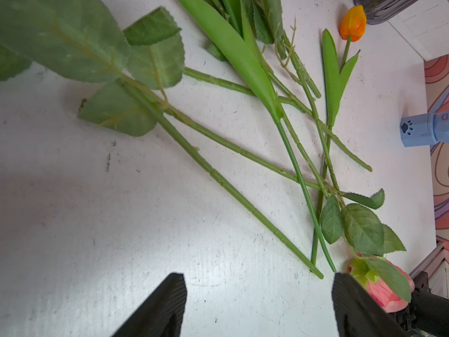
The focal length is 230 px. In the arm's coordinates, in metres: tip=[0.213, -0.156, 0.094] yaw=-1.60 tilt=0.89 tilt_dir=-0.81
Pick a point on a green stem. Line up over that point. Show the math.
Green stem: at (140, 96)
Spot straight below the gripper: (179, 247)
Error right in the picture ~ -0.035 m
Error up in the picture ~ 0.087 m
Picture right, in the arm's axes = (cos(yaw), sin(yaw)) = (cos(-1.60), sin(-1.60)) = (-0.029, -1.000)
Picture up, in the arm's axes = (-sin(yaw), cos(yaw)) = (1.000, -0.029)
Move = error right * picture right + error up * picture up = -0.035 * (-0.029, -1.000) + 0.087 * (1.000, -0.029) = (0.088, 0.032) m
Goal = tip + move = (0.213, -0.156) + (0.088, 0.032) = (0.301, -0.124) m
Length of the move = sqrt(0.088**2 + 0.032**2) = 0.094 m
Lined up before moving (within 0.02 m)? 0.094 >= 0.02, so no
